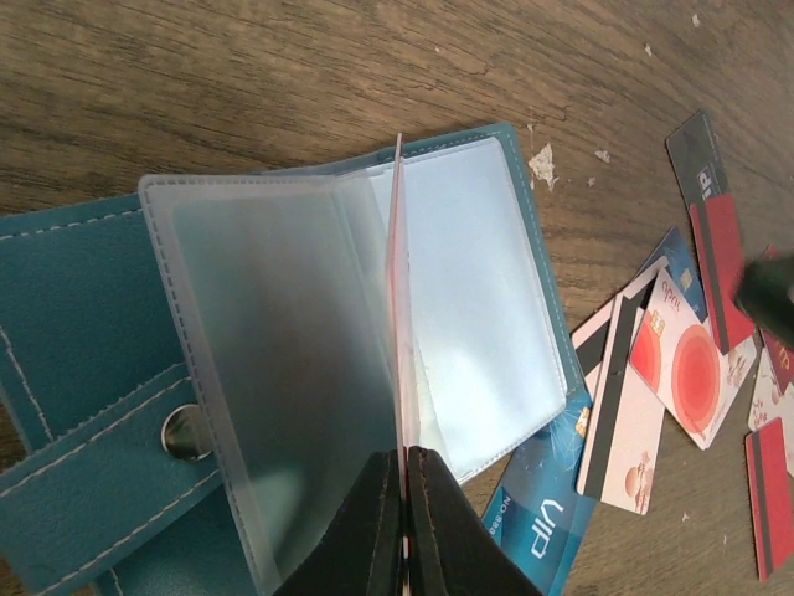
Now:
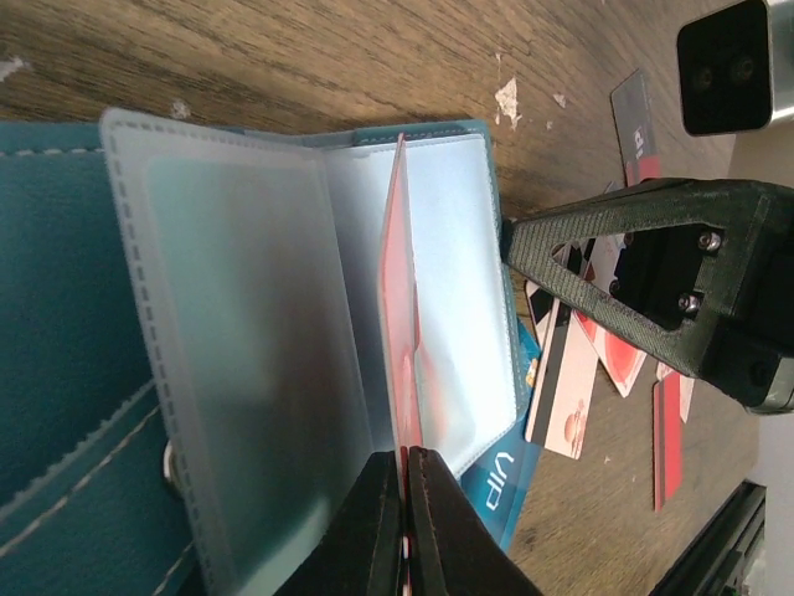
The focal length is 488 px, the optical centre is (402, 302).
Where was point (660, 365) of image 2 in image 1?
[753, 414]
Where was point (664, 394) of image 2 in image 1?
[761, 446]
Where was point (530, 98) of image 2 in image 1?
[568, 160]
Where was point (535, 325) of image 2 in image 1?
[584, 377]
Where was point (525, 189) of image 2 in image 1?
[566, 245]
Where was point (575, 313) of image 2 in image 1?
[631, 363]
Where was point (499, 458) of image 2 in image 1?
[546, 505]
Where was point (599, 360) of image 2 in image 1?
[667, 410]
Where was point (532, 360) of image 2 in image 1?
[583, 409]
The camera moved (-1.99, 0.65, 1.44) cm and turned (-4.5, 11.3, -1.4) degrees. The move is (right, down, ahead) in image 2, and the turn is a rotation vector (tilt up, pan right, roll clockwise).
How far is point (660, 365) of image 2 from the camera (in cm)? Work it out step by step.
In image 1: (753, 414)
Lens distortion: small
Corrected for the turn = (753, 414) rotated by (4.5, -11.3, 1.4) degrees = (618, 371)
Shift in x = 618 - 660 = -42 px
Pixels from centre = 618 - 402 = 216 px
Depth = (focal length * move right - pixels from centre * move ahead) / shift = (488 * (-1.99) - 216 * 1.44) / (-42) = (-971.12 - 311.04) / (-42) = -1282.16 / (-42) = 30.5 cm
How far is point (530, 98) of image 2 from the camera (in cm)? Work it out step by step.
In image 1: (568, 160)
Lens distortion: small
Corrected for the turn = (568, 160) rotated by (4.5, -11.3, 1.4) degrees = (473, 128)
Shift in x = 473 - 530 = -57 px
Pixels from centre = 473 - 402 = 71 px
Depth = (focal length * move right - pixels from centre * move ahead) / shift = (488 * (-1.99) - 71 * 1.44) / (-57) = (-971.12 - 102.24) / (-57) = -1073.36 / (-57) = 18.8 cm
